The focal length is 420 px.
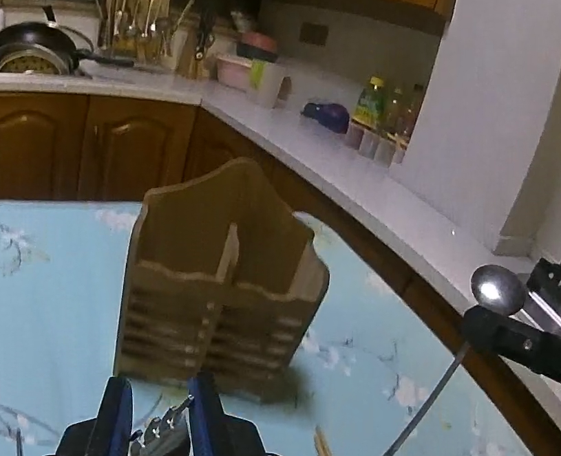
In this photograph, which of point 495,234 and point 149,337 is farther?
point 495,234

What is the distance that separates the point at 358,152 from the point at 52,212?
94.1 cm

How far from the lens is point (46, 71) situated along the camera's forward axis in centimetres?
108.9

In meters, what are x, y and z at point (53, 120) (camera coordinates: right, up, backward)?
(-0.643, 0.336, -1.094)

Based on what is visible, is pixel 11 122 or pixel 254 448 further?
pixel 11 122

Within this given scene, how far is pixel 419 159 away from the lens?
105.3 centimetres

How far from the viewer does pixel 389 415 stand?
15.66 inches

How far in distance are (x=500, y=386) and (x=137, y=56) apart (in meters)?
1.549

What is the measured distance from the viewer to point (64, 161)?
1.175 metres

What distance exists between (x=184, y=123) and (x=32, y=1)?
804 millimetres

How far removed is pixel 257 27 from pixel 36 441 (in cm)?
210.1

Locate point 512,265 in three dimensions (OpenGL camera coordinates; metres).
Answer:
(0.534, -0.062, -0.856)

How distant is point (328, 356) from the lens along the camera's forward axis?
448 mm

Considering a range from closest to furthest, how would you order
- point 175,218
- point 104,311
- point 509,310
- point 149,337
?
point 509,310
point 149,337
point 175,218
point 104,311

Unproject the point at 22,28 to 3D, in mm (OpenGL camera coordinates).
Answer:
(-736, 655, -1035)

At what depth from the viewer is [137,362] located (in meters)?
0.317

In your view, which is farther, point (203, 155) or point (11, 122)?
point (203, 155)

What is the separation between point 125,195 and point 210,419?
4.464 feet

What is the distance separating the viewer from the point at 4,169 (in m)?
1.072

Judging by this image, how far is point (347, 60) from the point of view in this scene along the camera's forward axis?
1552mm

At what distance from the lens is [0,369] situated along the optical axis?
0.272m

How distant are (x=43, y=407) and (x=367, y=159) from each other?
1086mm

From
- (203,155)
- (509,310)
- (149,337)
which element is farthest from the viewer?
(203,155)
